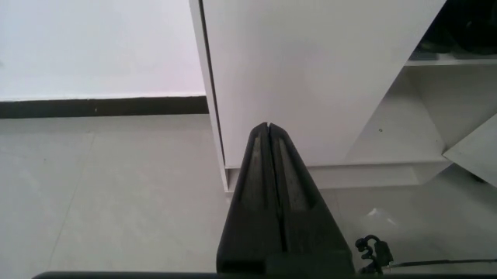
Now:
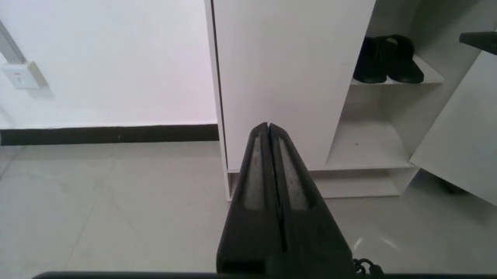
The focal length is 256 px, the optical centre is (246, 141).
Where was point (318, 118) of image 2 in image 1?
[343, 112]
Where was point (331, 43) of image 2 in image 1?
[381, 12]
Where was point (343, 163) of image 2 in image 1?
[364, 157]
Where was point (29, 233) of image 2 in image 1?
out of view
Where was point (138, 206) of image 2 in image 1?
[123, 197]
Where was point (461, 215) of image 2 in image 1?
[489, 209]
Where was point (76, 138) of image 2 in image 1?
[45, 111]
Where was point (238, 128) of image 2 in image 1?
[237, 123]
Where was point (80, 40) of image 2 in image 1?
out of view
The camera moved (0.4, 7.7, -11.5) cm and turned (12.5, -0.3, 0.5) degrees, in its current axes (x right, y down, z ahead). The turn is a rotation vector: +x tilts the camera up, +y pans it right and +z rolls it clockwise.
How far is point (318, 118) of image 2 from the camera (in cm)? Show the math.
Match in image 1: (343, 112)
Lens distortion: small
With the camera's turn undone = (343, 112) rotated by (-12.5, 0.3, -0.5) degrees = (344, 167)
Shift in y = 167 - 118 = 49 px
Pixels from centre = 167 - 141 = 26 px
Depth = (focal length * move down - pixels from centre * move ahead) / shift = (256 * 7.7 - 26 * (-11.5)) / 49 = (1971.2 - (-299)) / 49 = 2270.2 / 49 = 46.3 cm
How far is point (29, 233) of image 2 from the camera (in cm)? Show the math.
Match in image 1: out of view, so can't triangulate
Depth by eye ≈ 57.0 cm
